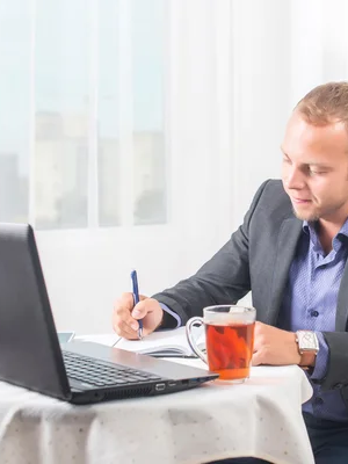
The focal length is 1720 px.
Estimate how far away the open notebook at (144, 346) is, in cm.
316.1
